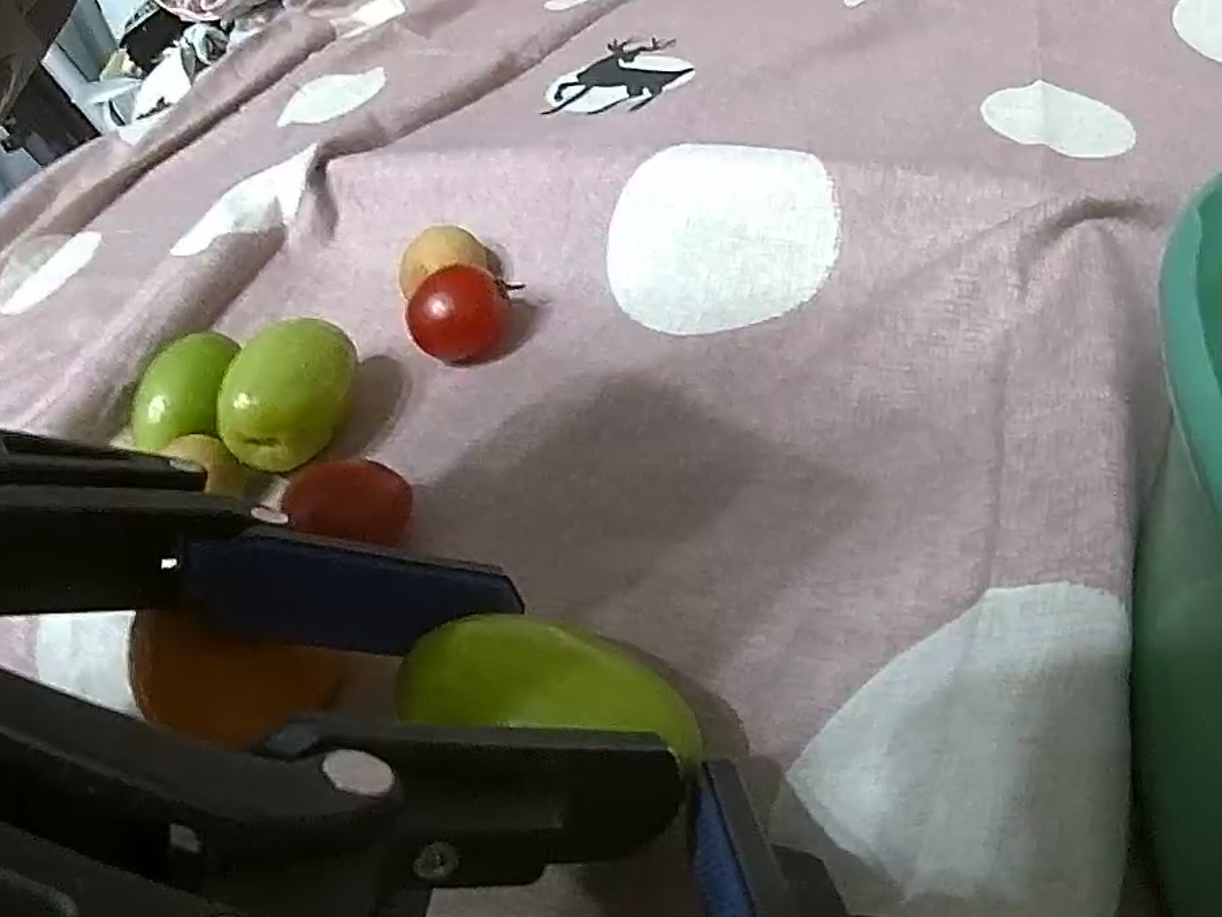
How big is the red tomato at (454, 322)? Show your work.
Actual size ≈ 2.8 cm
Opposite edges: (437, 358), (481, 269)
Size in the image = √((481 - 437)² + (358 - 269)²) = 99 px
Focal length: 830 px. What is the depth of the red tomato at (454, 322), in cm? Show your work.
Depth = focal length × actual size / size in the image = 830 × 2.8 / 99 = 23.5 cm
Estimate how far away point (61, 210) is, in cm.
39.5
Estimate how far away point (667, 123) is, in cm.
29.5
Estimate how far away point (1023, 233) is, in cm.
17.3
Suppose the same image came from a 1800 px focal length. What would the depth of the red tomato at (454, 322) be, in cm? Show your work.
Depth = focal length × actual size / size in the image = 1800 × 2.8 / 99 = 50.9 cm
